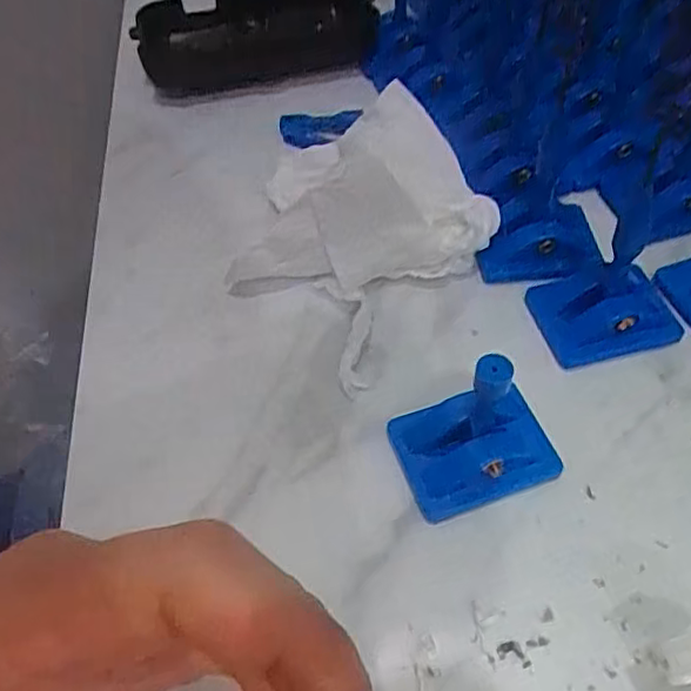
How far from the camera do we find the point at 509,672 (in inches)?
6.93

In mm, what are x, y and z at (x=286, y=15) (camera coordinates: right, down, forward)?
(-24, -133, 277)

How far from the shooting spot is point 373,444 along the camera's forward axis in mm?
216

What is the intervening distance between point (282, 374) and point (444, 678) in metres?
0.106

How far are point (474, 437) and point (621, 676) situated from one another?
0.231 ft

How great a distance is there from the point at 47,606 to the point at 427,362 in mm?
155

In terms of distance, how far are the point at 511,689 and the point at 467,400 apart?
7.7 centimetres

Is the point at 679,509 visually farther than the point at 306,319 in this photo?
No

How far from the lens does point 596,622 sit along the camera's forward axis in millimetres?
183

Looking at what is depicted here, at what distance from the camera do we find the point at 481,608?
18.5 centimetres

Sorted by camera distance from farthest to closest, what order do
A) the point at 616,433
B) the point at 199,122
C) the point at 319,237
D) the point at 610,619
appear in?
the point at 199,122
the point at 319,237
the point at 616,433
the point at 610,619

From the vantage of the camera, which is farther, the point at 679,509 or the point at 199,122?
the point at 199,122

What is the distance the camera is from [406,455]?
0.209 m

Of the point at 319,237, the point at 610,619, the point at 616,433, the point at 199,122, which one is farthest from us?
the point at 199,122

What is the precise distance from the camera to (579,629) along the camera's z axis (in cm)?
18.2

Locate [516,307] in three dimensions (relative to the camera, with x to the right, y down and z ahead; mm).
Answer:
(60, -13, 243)

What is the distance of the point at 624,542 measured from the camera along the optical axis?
0.196m

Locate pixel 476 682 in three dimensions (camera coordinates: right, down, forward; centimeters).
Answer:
(3.3, 8.6, 17.5)

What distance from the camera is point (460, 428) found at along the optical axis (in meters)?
0.201

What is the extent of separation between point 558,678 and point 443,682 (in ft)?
0.096

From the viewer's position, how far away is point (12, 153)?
1.688ft

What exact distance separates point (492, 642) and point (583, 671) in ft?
0.076
